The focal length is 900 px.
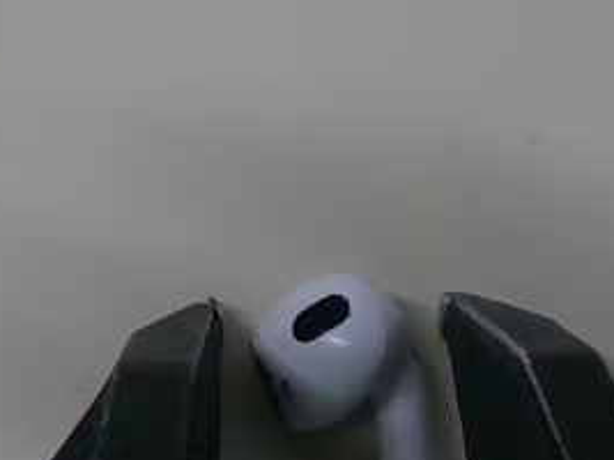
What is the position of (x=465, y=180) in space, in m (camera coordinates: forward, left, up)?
(0.107, -0.018, 0.006)

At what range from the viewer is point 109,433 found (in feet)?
0.231

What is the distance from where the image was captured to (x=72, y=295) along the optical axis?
102mm

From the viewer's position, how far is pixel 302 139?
0.354 ft

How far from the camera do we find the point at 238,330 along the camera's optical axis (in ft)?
0.331

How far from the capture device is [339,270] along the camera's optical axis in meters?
0.102

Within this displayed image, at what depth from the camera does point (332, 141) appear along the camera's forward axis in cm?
10.8

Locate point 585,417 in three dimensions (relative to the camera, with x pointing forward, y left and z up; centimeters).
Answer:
(7.1, -2.2, -1.5)

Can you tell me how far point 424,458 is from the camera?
9.5 cm

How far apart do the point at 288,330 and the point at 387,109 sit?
3.1 centimetres

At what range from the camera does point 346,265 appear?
10.3cm

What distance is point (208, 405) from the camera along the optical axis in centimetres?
7.9

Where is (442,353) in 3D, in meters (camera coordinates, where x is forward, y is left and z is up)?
(0.100, -0.015, -0.014)
